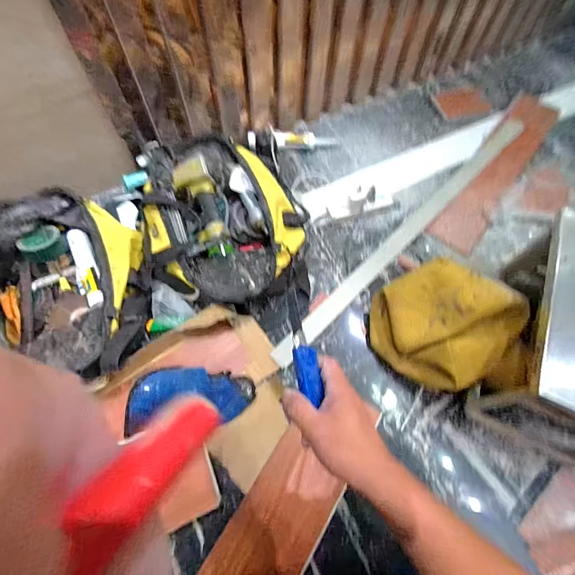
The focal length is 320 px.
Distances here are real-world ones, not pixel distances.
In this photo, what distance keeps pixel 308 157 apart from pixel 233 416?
824 millimetres

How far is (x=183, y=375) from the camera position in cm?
68.5

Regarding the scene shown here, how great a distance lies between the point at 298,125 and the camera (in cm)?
111.4

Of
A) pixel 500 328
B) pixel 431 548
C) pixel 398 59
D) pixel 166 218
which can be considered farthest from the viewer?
pixel 398 59

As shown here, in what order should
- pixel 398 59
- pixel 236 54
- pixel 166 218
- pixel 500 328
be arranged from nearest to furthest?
pixel 500 328 < pixel 166 218 < pixel 236 54 < pixel 398 59

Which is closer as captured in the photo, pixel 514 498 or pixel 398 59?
pixel 514 498

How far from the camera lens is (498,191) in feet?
3.357

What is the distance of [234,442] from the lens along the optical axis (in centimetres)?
67.4

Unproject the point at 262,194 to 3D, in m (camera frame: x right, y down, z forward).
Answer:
(-0.061, -0.224, 0.773)

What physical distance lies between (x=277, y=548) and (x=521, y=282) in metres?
0.787

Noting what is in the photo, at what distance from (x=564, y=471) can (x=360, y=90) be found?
123.4 centimetres

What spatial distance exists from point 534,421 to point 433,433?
21.2cm

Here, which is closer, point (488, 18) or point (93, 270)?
point (93, 270)

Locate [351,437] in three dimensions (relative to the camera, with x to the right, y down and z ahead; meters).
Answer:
(0.060, 0.140, 0.298)

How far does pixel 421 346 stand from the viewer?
0.667m

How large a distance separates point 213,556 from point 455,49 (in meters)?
1.765

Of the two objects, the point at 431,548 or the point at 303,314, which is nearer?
the point at 431,548

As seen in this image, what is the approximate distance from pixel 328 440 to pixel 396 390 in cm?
48.5

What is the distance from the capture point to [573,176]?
109.2 centimetres

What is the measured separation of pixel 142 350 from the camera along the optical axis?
2.333 feet

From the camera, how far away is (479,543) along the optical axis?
0.276 metres

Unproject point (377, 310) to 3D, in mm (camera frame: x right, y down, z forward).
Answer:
(212, 55, 754)

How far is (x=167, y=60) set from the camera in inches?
32.00
